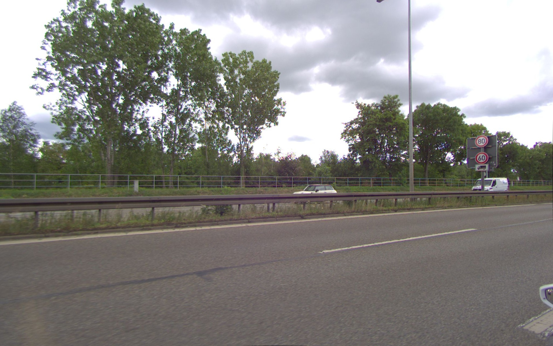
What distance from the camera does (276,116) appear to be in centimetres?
3366

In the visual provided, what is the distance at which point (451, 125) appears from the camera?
142ft

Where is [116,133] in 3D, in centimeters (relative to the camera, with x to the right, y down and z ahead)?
(-1545, -378, 2698)

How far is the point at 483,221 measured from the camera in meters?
9.43

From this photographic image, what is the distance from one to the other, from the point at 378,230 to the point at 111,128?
1056 inches

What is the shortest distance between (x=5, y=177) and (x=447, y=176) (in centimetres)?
7368

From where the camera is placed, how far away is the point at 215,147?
3693 centimetres

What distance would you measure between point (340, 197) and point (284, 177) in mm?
26570

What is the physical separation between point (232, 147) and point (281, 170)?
31.8 ft

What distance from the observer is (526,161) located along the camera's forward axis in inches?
2711

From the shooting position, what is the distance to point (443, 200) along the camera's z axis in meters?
15.5

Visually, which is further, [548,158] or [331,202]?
[548,158]

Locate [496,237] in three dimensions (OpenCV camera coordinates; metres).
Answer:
(5.45, 1.50, 7.08)

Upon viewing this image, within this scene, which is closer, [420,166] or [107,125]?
[107,125]

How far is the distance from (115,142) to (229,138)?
13253mm

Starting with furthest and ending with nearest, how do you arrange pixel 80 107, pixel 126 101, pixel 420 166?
pixel 420 166 → pixel 80 107 → pixel 126 101

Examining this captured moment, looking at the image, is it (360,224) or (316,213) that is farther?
(316,213)

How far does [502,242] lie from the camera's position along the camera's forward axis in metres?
6.43

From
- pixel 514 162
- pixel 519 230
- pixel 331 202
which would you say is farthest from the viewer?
pixel 514 162

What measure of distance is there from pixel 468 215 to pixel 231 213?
29.6 feet

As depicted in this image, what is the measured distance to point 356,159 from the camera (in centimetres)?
4447

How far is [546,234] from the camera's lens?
7521 millimetres

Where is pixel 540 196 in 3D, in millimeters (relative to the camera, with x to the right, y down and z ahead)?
(20074, 1570, 21719)
